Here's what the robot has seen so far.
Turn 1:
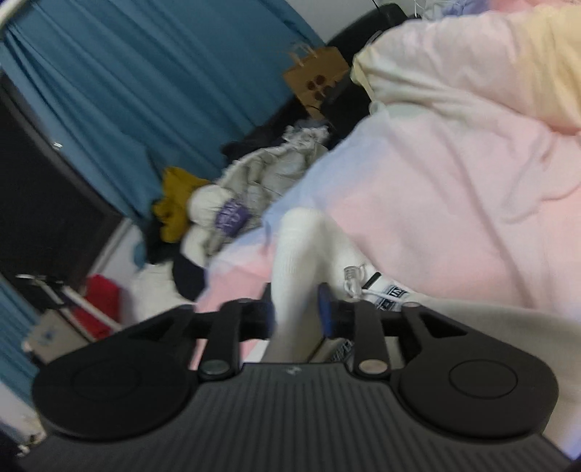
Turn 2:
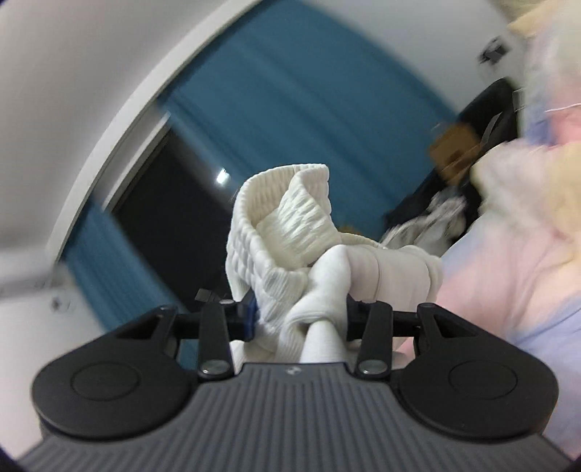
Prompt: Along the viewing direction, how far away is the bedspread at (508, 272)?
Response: Roughly 344 millimeters.

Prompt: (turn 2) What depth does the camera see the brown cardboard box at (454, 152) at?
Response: Somewhere near 1254 millimeters.

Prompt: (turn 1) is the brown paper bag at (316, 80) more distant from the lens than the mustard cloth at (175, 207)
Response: yes

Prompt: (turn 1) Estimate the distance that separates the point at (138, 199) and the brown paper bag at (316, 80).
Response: It's about 973 millimeters.

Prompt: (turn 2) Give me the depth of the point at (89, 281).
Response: That's 1923 millimeters.

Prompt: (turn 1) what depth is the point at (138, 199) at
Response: Looks like 1076 millimeters.

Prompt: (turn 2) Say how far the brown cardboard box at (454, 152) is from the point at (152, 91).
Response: ~2103 millimeters

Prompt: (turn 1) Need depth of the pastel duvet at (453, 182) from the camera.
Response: That's 174 millimeters.

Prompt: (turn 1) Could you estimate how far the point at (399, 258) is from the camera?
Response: The depth is 174 millimeters.

